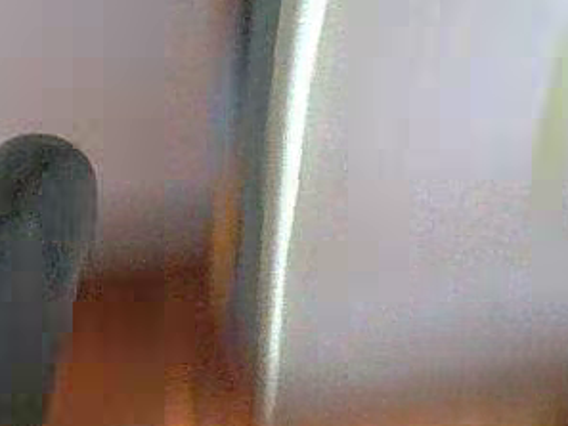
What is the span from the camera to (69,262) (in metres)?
0.094

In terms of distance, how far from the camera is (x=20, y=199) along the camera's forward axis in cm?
8.1

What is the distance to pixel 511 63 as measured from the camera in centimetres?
22.1

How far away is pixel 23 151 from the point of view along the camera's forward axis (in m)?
0.093

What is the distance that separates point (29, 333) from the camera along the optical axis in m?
0.078

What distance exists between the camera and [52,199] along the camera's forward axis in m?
0.088

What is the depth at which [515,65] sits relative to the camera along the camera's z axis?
222mm
